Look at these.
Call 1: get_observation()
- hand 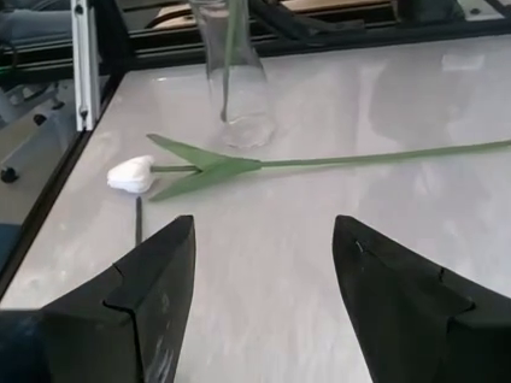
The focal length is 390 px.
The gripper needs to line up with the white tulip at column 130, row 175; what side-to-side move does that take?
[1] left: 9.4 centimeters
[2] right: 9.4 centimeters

[1]

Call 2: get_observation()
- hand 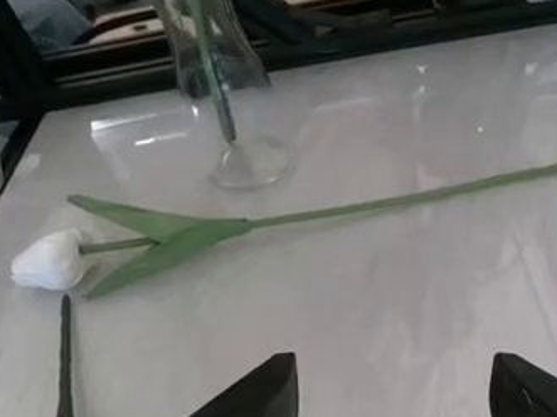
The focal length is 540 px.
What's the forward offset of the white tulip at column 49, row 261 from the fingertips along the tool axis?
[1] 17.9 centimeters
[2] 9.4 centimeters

[1]

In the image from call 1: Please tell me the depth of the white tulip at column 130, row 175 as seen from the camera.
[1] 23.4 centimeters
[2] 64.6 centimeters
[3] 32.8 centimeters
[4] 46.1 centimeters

[3]

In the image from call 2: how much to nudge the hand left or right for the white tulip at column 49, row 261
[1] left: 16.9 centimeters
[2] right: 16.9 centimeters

[1]

